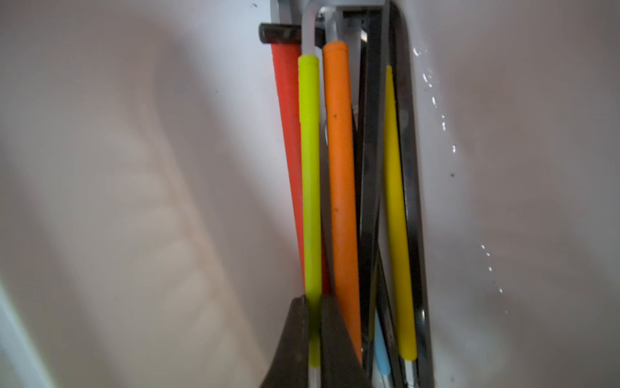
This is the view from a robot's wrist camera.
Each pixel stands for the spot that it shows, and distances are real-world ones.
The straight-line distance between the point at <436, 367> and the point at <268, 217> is 0.123 meters.
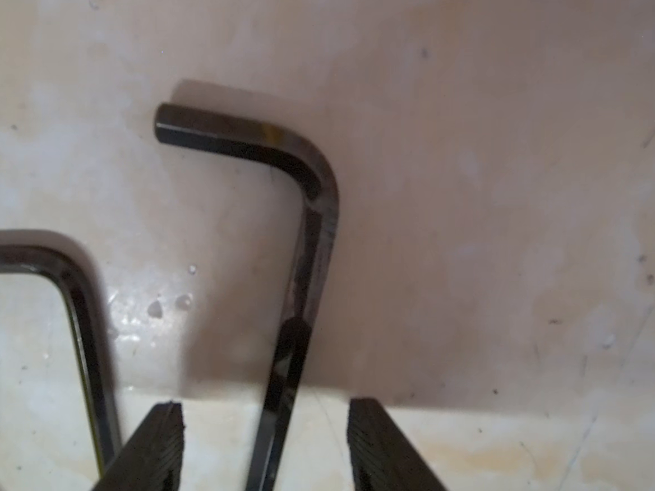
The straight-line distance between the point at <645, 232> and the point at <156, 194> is 0.116 meters.
